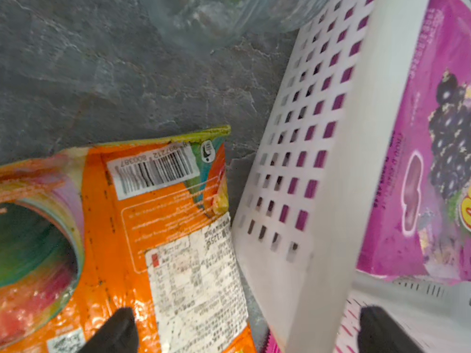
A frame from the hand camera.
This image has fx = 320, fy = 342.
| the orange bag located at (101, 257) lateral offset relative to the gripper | 5 centimetres to the left. |
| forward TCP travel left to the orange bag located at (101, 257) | 3 centimetres. |
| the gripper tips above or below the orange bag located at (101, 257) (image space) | Below. |
